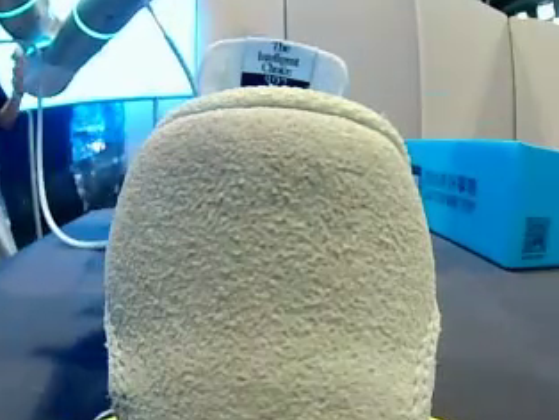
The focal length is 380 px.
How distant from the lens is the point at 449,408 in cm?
15.2

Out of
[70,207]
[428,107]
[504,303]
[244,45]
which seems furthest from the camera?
[70,207]

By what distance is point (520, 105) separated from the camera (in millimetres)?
1908

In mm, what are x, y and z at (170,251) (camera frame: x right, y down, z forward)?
(-19, 7, 63)

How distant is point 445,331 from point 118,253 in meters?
0.233

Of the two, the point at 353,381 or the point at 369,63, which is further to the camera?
the point at 369,63

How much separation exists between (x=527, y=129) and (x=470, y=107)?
47.4 cm

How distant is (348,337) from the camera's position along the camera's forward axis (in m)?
0.059

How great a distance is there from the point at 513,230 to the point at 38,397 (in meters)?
0.447

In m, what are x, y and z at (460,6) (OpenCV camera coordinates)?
(0.990, -1.196, 1.714)

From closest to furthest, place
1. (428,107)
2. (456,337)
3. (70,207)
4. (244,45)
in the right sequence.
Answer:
(244,45), (456,337), (428,107), (70,207)

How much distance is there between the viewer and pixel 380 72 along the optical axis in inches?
69.02

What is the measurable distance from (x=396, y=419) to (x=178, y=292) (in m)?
0.044

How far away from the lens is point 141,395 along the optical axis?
2.26 inches

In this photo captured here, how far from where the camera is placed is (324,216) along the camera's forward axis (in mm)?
63

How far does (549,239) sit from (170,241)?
1.457 feet

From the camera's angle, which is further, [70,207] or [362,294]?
[70,207]

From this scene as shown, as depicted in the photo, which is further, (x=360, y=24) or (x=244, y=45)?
(x=360, y=24)

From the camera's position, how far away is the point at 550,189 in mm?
346

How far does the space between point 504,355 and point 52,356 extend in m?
0.295

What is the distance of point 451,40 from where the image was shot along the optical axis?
172.1 centimetres

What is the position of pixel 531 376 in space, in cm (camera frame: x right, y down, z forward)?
(15.0, 9.0, 16.8)

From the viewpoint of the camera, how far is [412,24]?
1687 millimetres
